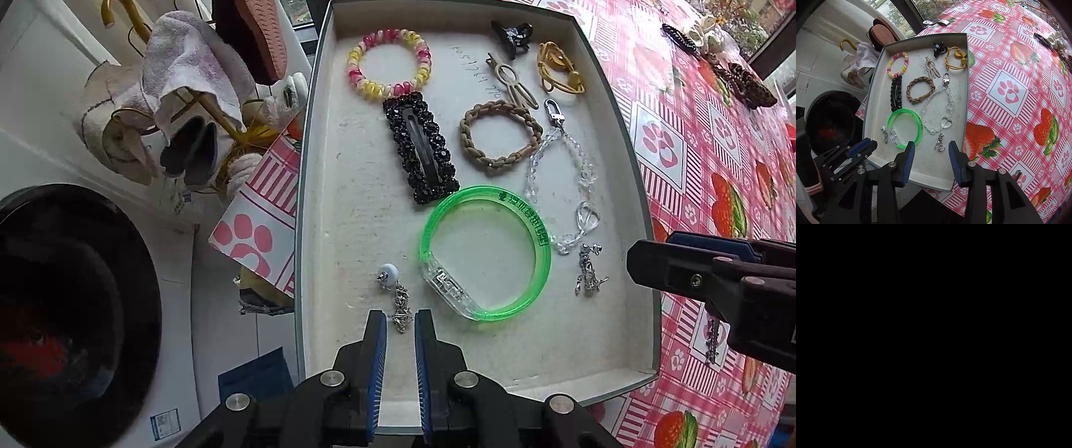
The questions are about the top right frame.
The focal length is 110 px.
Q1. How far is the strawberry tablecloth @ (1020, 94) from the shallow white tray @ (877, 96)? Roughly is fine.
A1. The distance is about 32 centimeters.

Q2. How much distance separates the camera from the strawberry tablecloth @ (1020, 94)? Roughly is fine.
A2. The camera is 14 centimeters from the strawberry tablecloth @ (1020, 94).

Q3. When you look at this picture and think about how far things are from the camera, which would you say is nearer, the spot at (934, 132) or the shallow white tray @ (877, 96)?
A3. Looks like the spot at (934, 132).

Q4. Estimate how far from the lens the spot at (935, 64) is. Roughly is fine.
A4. Looks like 19 centimeters.

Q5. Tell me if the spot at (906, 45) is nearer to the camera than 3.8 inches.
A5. No.

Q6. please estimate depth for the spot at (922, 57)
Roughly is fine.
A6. 21 centimeters.

